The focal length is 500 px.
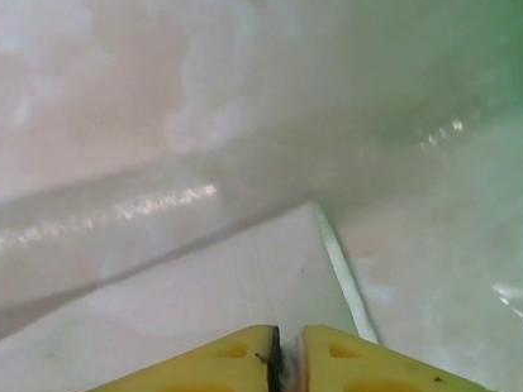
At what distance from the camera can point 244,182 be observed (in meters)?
0.136

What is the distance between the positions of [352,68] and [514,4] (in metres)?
0.044

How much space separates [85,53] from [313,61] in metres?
0.061

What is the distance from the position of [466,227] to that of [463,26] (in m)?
0.053

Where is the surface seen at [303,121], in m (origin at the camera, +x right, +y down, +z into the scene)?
(0.011, -0.020, 0.132)

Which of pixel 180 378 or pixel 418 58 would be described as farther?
pixel 418 58

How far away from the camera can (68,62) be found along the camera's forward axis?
13.4 cm

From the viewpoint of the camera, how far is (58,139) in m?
0.139

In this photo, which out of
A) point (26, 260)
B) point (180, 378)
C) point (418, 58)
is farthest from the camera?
point (26, 260)

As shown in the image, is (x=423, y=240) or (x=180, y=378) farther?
(x=423, y=240)

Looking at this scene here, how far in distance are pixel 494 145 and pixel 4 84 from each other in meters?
0.133

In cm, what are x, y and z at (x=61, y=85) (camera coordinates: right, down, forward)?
(-5.4, -3.0, 13.6)

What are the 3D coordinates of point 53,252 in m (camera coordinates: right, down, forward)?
(-0.059, 0.016, 0.145)

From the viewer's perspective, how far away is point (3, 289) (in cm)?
14.9

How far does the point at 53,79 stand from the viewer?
0.135m

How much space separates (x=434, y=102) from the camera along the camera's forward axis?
0.128 metres

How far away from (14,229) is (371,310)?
0.103 m

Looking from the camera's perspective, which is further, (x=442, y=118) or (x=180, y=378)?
(x=442, y=118)

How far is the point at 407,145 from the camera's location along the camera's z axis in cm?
13.0

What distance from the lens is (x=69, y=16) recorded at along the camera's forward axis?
13.2 cm

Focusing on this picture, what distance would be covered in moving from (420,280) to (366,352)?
6.4 cm

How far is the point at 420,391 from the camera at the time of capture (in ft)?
0.227

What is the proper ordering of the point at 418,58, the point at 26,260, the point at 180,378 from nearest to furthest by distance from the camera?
the point at 180,378 < the point at 418,58 < the point at 26,260
